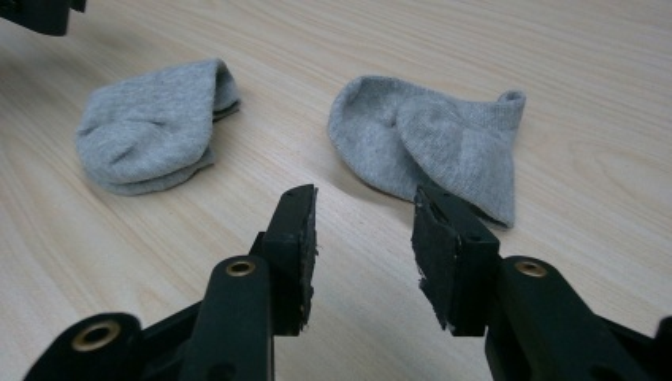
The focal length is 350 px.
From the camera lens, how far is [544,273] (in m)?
0.06

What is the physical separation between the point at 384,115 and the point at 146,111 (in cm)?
12.6

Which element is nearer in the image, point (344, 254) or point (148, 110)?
point (344, 254)

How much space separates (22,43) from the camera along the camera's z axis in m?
0.26

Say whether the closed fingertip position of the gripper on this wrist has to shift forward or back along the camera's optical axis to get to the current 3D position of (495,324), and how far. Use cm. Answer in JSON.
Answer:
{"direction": "back", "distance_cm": 4.4}

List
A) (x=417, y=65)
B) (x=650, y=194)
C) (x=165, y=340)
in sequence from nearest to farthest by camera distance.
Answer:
1. (x=165, y=340)
2. (x=650, y=194)
3. (x=417, y=65)

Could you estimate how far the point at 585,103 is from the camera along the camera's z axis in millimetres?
205

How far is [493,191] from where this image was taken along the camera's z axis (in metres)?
0.15

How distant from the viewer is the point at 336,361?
0.13m

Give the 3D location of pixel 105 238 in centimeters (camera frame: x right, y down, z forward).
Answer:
(-10.8, 2.3, 16.0)

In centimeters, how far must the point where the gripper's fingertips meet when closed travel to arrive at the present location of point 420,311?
5.5

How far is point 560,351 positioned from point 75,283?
177 mm

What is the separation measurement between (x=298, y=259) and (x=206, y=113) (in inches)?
4.95

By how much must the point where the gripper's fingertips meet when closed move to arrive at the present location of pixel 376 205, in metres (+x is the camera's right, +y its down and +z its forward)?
(0.011, 0.001, 0.055)

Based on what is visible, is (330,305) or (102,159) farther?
(102,159)

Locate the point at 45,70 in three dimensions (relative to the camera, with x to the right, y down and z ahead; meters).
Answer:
(-0.202, -0.083, 0.238)

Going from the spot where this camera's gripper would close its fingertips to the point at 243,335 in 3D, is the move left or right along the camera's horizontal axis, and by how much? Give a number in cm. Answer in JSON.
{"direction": "left", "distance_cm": 2.3}

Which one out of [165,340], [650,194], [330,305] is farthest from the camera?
[650,194]

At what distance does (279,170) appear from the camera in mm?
181

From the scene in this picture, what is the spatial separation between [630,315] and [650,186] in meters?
0.07

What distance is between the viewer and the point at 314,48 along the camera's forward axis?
24.5cm

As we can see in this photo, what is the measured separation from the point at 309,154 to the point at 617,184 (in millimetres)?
156

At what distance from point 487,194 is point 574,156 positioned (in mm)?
74

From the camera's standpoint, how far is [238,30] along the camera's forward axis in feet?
0.86

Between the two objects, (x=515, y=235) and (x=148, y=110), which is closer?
(x=515, y=235)

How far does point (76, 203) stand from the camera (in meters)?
0.17

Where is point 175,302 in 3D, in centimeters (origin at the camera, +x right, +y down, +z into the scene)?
(-6.6, 4.7, 14.2)
